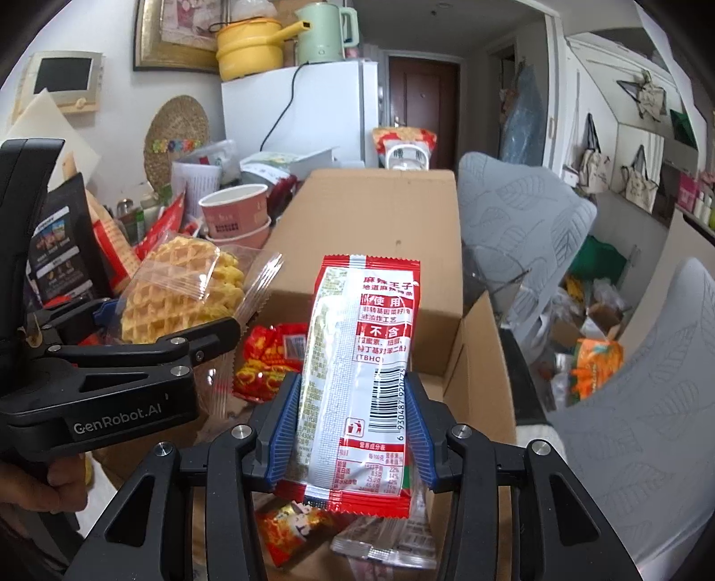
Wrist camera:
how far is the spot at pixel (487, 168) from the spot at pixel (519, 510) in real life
688 mm

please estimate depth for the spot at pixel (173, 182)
393 mm

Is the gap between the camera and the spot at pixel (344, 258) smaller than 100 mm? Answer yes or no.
no

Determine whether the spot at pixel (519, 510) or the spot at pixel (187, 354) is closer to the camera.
the spot at pixel (519, 510)

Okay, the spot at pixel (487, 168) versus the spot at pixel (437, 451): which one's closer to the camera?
the spot at pixel (437, 451)

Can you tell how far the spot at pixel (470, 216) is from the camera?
599 mm

